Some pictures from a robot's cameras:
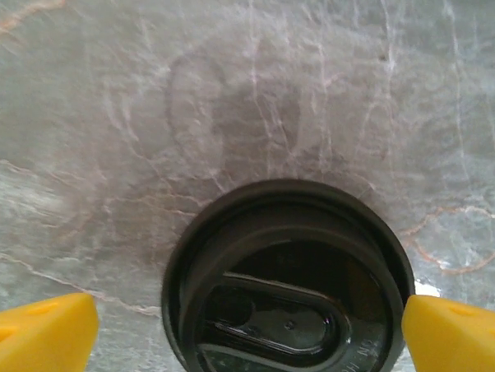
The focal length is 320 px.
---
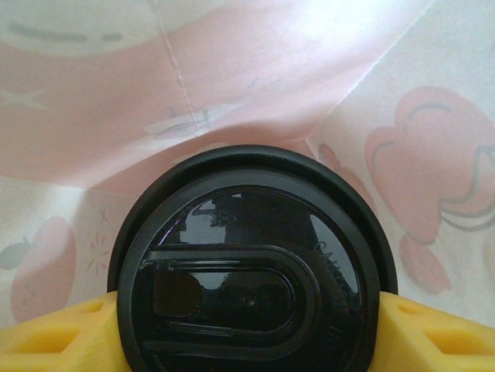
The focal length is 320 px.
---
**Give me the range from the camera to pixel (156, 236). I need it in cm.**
8.7 cm

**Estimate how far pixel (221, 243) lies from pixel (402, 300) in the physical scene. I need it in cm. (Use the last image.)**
5.1 cm

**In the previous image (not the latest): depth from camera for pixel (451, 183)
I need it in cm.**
11.0 cm

